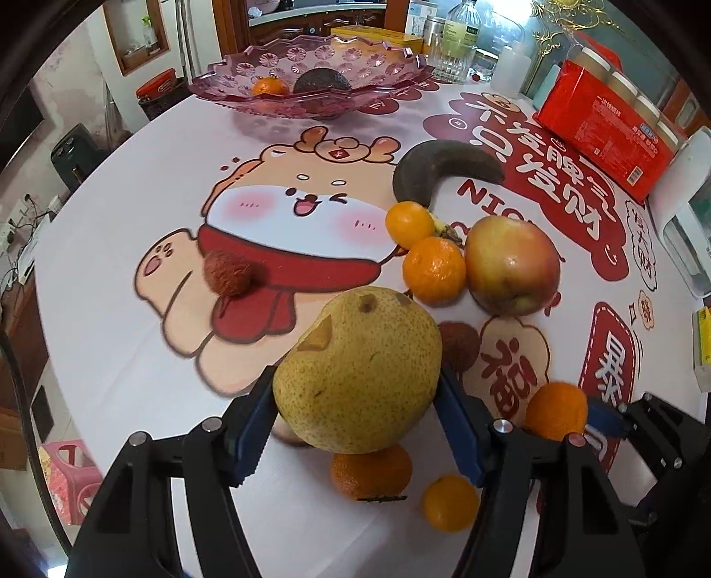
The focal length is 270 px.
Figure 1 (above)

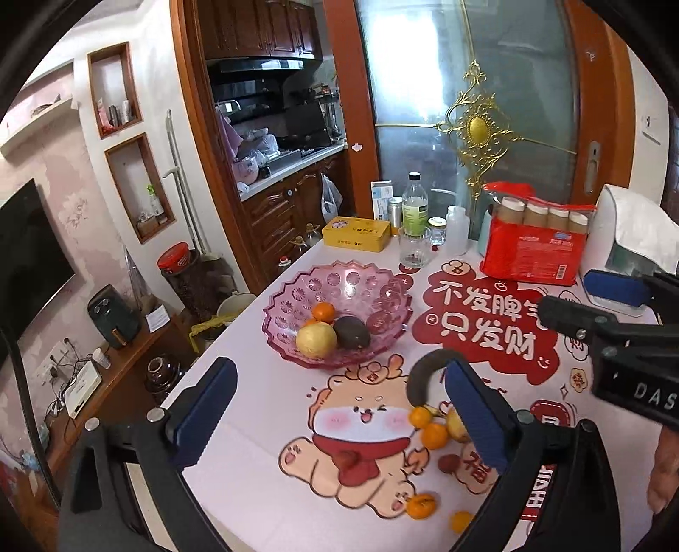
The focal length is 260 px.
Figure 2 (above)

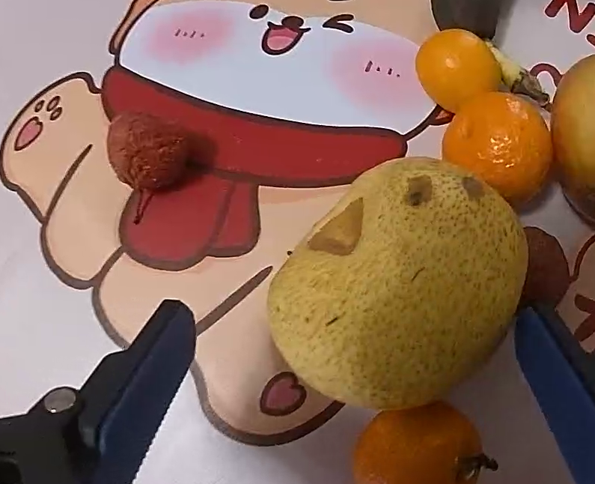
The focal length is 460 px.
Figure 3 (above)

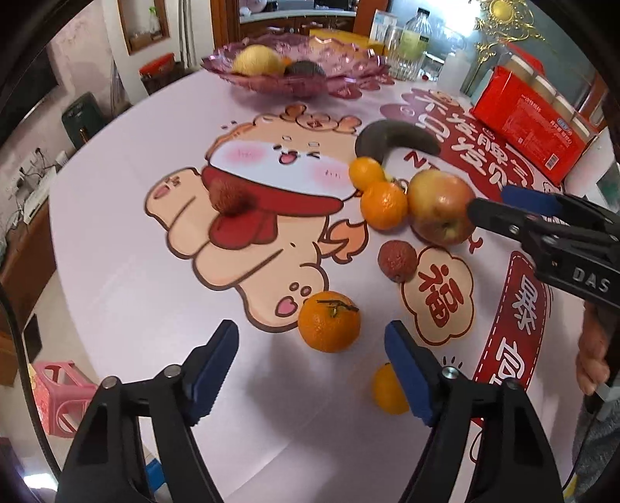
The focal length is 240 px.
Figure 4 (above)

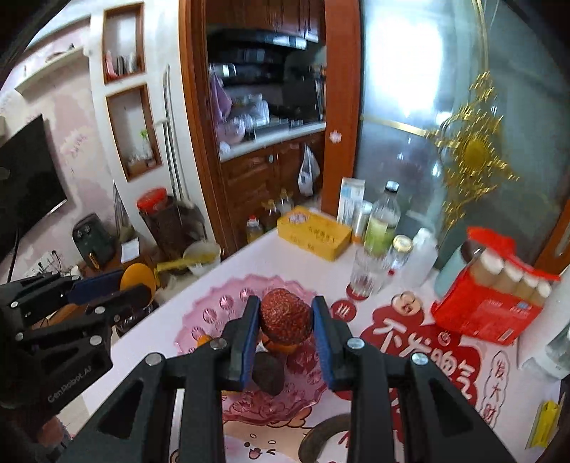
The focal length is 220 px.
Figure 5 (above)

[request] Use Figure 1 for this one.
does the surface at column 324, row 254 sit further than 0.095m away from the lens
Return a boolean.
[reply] true
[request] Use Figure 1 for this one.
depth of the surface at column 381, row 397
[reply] 0.083m
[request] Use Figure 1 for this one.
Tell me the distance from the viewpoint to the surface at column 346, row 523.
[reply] 0.121m
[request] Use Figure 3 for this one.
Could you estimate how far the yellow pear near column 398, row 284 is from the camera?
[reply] 0.096m
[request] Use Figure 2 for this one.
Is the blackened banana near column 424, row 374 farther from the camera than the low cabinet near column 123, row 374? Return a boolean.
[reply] false
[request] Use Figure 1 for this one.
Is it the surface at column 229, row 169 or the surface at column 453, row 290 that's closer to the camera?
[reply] the surface at column 453, row 290
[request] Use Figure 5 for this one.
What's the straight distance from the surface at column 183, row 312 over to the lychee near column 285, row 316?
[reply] 0.407m
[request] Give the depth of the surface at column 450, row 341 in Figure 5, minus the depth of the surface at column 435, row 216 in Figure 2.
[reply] -0.394m
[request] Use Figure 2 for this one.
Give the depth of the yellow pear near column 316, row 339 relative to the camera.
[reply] 0.405m
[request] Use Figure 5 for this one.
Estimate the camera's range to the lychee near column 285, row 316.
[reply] 0.108m
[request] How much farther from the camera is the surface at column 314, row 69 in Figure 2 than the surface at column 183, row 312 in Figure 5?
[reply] 1.324m
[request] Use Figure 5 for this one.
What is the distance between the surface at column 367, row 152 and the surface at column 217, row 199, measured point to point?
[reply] 0.919m
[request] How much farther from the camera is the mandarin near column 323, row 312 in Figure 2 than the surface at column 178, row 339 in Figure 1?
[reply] 0.353m
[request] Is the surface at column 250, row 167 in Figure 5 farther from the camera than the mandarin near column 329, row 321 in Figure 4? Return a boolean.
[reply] true
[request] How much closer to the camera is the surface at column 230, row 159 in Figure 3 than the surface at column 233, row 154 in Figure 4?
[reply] 0.046m
